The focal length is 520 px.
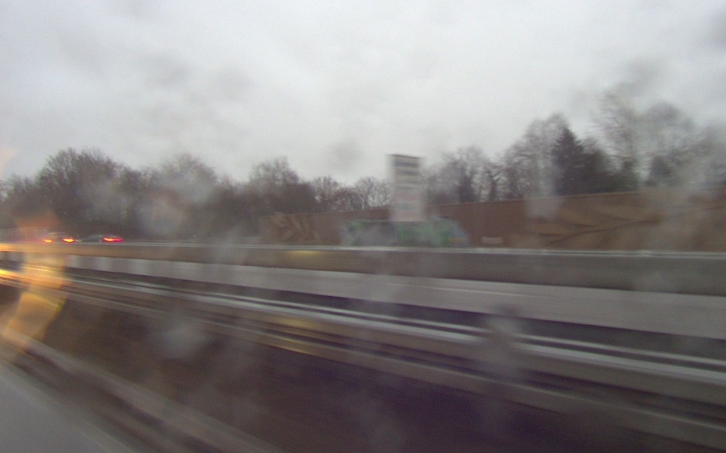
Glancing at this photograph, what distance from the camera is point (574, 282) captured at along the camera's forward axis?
281 cm

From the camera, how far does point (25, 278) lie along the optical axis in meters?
9.69

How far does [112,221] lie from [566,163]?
63038 millimetres

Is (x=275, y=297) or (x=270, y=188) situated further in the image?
(x=270, y=188)

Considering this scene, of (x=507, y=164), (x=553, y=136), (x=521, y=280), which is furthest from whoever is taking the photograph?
(x=553, y=136)

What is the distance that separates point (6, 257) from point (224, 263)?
9785mm

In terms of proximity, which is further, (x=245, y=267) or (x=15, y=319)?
(x=15, y=319)

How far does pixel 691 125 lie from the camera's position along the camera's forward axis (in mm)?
55445

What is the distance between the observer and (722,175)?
1821 inches

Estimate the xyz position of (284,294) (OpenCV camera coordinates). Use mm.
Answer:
(-1610, 1387, 11198)

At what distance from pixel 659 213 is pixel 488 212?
33.9ft

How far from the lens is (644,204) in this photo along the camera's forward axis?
23.6 m

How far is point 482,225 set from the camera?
3192cm

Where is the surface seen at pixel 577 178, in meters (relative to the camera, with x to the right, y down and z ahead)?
(25.57, -5.63, 60.36)

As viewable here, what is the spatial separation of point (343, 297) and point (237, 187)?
73.7 m

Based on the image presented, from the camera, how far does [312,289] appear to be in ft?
38.5

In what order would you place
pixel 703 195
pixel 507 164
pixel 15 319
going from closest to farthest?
pixel 15 319, pixel 703 195, pixel 507 164

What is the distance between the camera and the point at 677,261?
19.1 meters

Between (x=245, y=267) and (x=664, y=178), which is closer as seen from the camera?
(x=245, y=267)

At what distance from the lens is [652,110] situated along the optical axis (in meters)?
52.7

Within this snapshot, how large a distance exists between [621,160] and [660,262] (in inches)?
1516

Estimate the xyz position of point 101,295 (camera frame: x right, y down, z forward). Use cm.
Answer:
(-353, 92, 750)

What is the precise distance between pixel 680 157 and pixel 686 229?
3359 cm
